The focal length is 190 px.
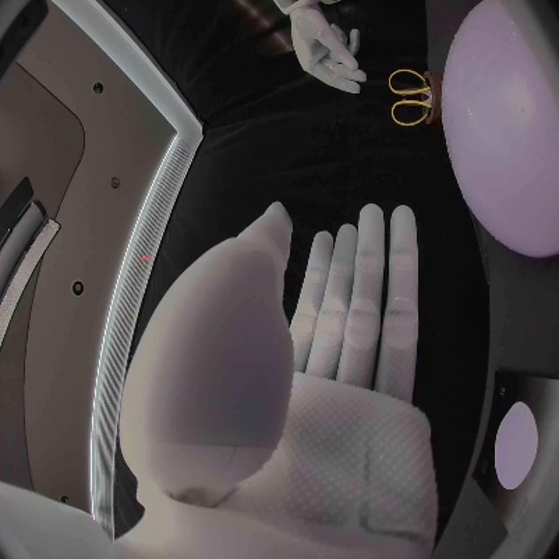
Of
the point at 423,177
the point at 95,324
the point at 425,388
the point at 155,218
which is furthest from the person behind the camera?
the point at 155,218

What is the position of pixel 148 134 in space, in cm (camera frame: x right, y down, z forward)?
(-90.9, -82.7, 98.9)

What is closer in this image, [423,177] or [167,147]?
[423,177]

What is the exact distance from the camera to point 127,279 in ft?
3.236

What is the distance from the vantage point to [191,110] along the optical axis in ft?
3.980

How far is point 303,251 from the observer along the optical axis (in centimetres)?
73.1

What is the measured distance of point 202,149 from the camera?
4.323ft

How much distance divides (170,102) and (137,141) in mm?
373

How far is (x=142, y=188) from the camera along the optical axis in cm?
103.4

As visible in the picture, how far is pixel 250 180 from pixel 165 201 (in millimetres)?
699

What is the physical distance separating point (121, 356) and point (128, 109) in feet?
4.407

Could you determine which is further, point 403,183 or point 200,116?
point 200,116

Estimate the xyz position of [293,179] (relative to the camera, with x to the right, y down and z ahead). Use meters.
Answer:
(0.070, -0.383, 0.858)

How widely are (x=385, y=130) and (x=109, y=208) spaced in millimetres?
1572

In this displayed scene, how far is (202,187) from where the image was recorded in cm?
115.9

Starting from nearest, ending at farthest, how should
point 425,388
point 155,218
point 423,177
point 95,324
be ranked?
point 425,388 < point 423,177 < point 95,324 < point 155,218

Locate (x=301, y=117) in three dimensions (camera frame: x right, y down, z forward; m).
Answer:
(0.144, -0.762, 0.968)

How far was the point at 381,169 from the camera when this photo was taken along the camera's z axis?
0.685 meters

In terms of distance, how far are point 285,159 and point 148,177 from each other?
95.6 cm

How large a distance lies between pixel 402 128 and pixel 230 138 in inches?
42.96

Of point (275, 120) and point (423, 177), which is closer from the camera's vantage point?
point (423, 177)

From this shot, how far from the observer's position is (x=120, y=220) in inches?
36.41

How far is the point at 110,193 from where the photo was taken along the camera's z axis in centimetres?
84.2
